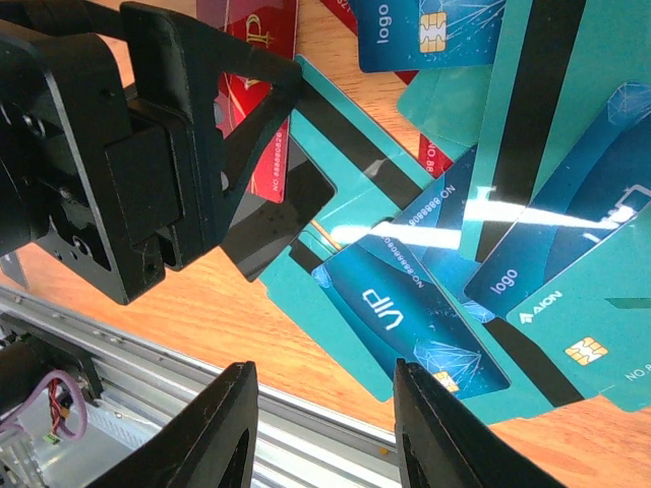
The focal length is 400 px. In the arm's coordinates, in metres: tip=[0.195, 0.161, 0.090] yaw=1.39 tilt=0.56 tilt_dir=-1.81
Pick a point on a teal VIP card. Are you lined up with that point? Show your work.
Teal VIP card: at (541, 107)
Going straight down, the gripper lands at: (433, 256)
Error right in the image ≈ 0.027 m
Error up in the image ≈ 0.057 m
Image right, in the arm's axes = (cos(yaw), sin(yaw)) = (cos(1.39), sin(1.39)) = (0.180, 0.984)
Image up, in the arm's axes = (-sin(yaw), cos(yaw)) = (-0.984, 0.180)
Move = error right × image right + error up × image up = 0.027 × (0.180, 0.984) + 0.057 × (-0.984, 0.180) = (-0.051, 0.037) m
Target = tip + move = (0.195, 0.161) + (-0.051, 0.037) = (0.144, 0.198) m
Length of the move = √((-0.051)² + 0.037²) = 0.063 m
Lined up (within 0.02 m)? 0.063 ≥ 0.02, so no
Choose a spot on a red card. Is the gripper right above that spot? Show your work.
Red card: at (265, 22)
Going straight down, the gripper lands at: (433, 256)
Error right in the image ≈ -0.077 m
Error up in the image ≈ 0.084 m
Image right, in the arm's axes = (cos(yaw), sin(yaw)) = (cos(1.39), sin(1.39)) = (0.180, 0.984)
Image up, in the arm's axes = (-sin(yaw), cos(yaw)) = (-0.984, 0.180)
Move = error right × image right + error up × image up = -0.077 × (0.180, 0.984) + 0.084 × (-0.984, 0.180) = (-0.097, -0.061) m
Target = tip + move = (0.195, 0.161) + (-0.097, -0.061) = (0.098, 0.100) m
Length of the move = √((-0.097)² + (-0.061)²) = 0.115 m
Lined up (within 0.02 m)? 0.115 ≥ 0.02, so no
